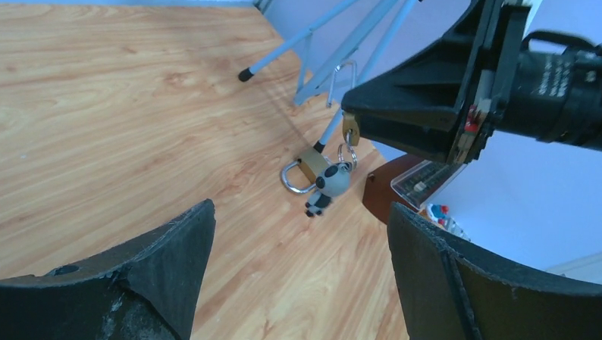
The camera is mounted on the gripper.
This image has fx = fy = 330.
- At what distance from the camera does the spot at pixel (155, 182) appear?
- approx. 390 millimetres
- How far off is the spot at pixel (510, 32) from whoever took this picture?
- approx. 204 millimetres
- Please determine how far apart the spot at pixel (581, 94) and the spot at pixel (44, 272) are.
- approx. 421 millimetres
